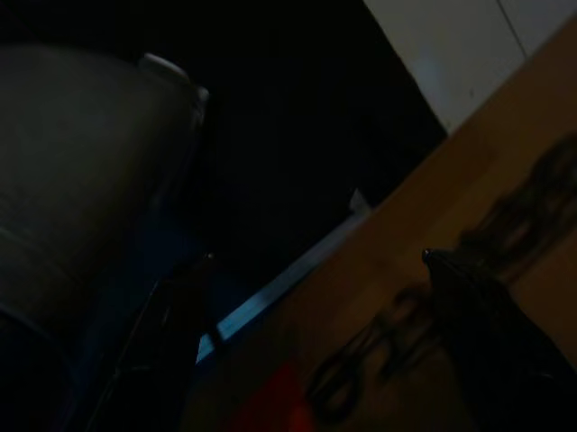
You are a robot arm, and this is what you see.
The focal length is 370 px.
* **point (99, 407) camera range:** 0.062 m
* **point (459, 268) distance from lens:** 0.093 m
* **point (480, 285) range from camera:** 0.084 m
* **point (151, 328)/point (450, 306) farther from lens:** Point (450, 306)
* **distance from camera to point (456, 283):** 0.092 m
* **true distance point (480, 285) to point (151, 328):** 0.074 m
